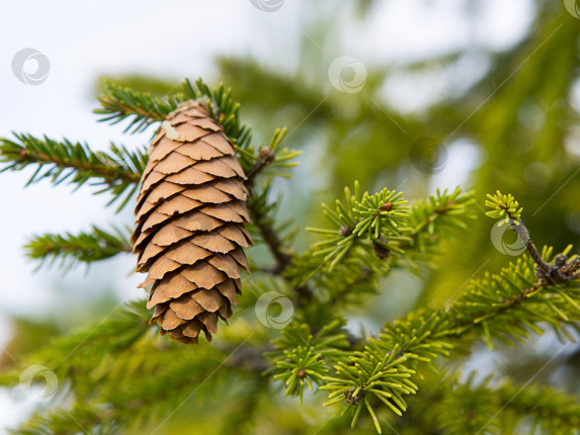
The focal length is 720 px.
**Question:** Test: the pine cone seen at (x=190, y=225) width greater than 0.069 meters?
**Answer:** no

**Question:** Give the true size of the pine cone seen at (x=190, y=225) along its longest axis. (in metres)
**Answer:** around 0.073 meters

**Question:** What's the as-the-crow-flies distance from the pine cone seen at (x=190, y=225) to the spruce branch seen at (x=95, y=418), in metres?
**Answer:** around 0.106 meters

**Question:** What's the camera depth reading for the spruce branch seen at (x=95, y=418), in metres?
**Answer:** around 0.275 meters

